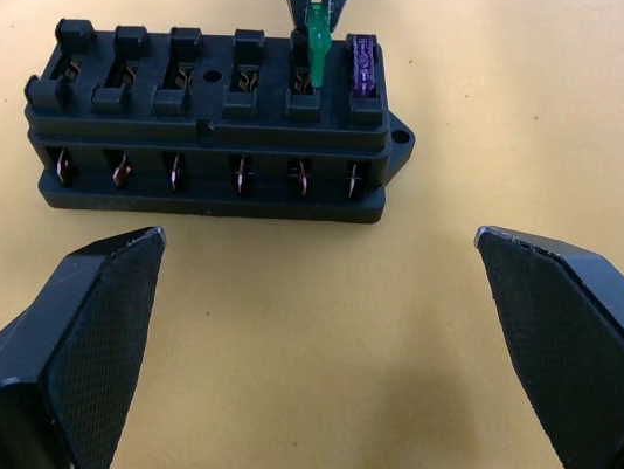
how long the black fuse box is, in m?

Best guess, 0.101 m.

